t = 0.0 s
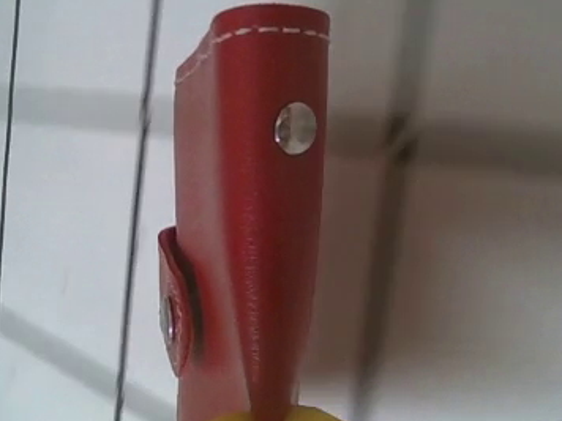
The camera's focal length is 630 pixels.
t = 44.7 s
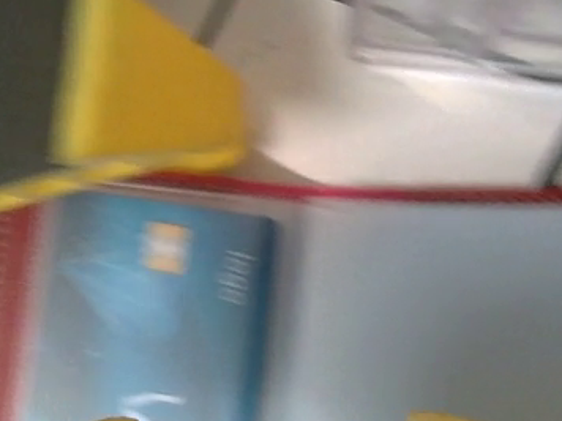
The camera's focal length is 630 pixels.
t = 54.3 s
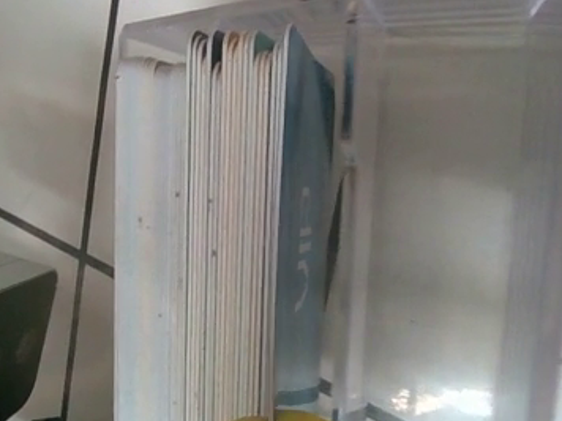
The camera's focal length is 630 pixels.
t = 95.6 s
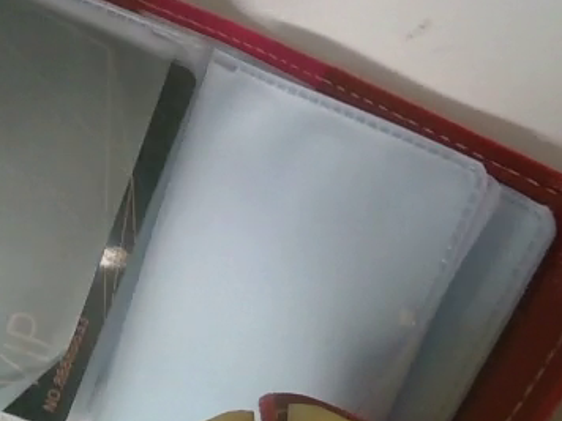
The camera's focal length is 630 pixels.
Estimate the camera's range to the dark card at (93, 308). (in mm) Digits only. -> 125
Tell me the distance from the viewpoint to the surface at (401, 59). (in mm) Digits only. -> 106
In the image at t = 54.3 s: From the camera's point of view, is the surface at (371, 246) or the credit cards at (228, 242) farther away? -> surface at (371, 246)
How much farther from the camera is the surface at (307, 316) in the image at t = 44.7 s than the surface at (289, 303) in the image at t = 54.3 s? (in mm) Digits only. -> 52
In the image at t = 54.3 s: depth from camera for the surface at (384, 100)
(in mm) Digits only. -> 153
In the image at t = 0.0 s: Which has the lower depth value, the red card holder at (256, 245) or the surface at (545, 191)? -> red card holder at (256, 245)
